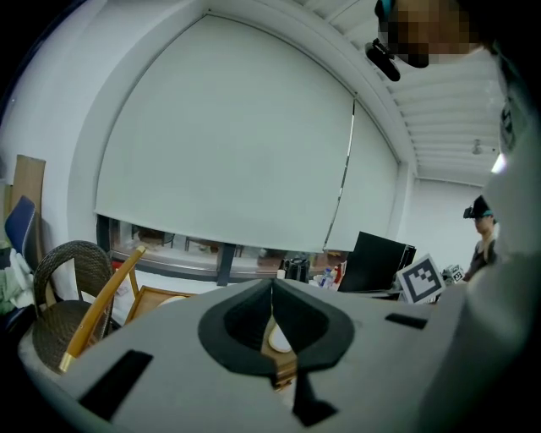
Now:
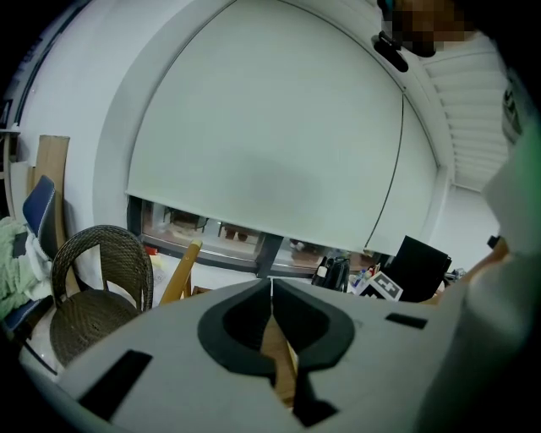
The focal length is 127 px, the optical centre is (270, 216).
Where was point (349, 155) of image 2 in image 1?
[292, 163]
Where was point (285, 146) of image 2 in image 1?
[226, 162]
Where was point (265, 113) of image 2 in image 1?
[206, 135]
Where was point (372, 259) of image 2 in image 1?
[340, 257]
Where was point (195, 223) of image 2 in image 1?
[162, 239]
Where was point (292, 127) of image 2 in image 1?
[231, 144]
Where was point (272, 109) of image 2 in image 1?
[213, 130]
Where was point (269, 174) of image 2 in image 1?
[213, 188]
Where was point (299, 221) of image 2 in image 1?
[247, 228]
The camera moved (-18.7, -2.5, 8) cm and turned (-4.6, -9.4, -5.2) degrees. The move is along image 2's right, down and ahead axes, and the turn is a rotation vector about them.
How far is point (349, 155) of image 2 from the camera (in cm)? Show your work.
In image 1: (292, 163)
Lens distortion: too large to triangulate
Estimated depth ≈ 69.8 cm
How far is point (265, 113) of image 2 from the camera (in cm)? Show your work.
In image 1: (206, 135)
Lens distortion: too large to triangulate
Estimated depth ≈ 53.0 cm
